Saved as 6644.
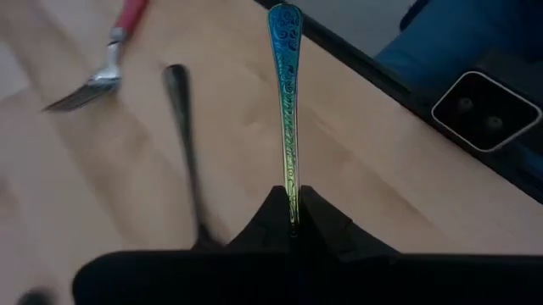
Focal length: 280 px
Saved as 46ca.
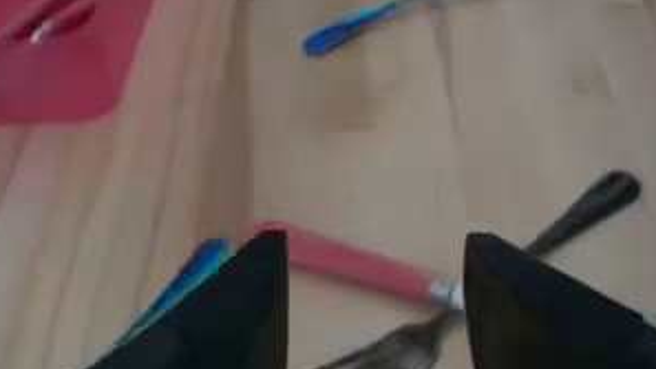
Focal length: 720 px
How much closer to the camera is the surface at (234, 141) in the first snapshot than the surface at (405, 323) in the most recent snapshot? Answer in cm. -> 13.2 cm
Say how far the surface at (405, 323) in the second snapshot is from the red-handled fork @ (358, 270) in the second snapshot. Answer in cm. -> 3.3 cm
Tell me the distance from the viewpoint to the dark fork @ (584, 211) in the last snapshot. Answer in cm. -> 35.3 cm
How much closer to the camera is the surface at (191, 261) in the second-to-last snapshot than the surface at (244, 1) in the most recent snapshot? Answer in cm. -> 47.9 cm
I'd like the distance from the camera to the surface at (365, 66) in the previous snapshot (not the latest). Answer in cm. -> 21.5 cm
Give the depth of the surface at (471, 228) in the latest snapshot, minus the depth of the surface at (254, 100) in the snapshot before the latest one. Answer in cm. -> 15.0 cm
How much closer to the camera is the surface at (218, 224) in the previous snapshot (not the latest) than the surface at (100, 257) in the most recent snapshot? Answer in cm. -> 20.0 cm
